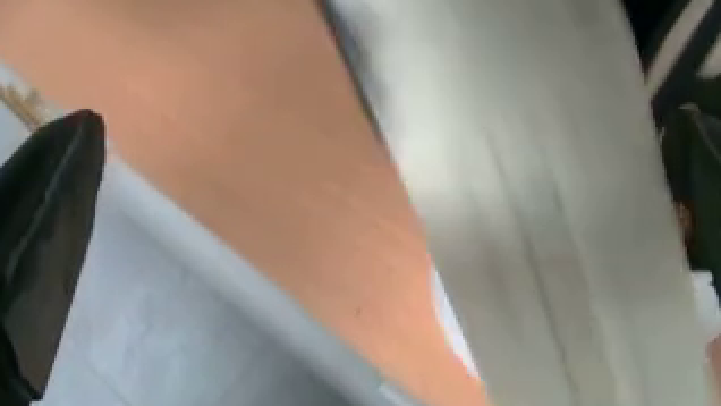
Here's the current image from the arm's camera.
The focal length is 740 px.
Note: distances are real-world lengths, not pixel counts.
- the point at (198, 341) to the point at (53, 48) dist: 33.0 inches
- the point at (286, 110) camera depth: 20.0 inches
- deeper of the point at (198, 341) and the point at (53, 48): the point at (198, 341)
